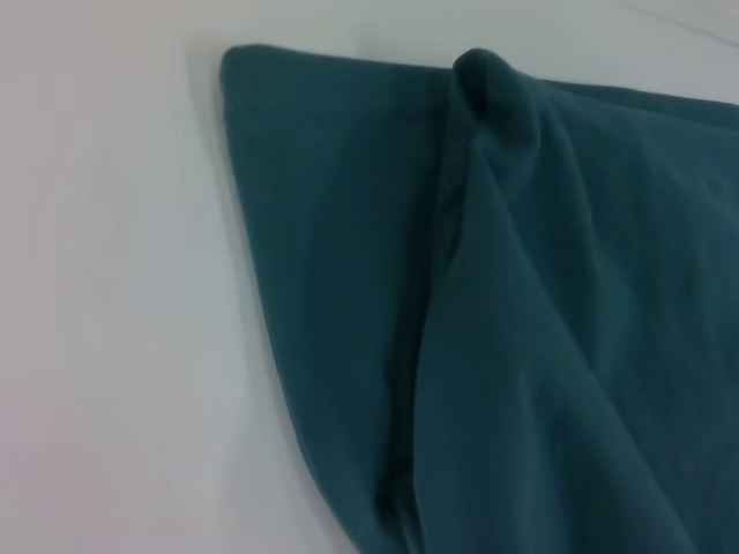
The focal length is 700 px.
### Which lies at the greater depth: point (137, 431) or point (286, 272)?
Point (286, 272).

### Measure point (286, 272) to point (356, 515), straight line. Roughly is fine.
8 cm.

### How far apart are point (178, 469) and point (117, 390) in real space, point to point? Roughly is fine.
3 cm.

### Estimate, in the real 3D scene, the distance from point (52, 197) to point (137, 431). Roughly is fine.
7 cm.

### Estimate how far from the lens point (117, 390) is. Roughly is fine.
19 cm.

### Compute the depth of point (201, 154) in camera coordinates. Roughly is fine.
23 cm.

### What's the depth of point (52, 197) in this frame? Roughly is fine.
20 cm.

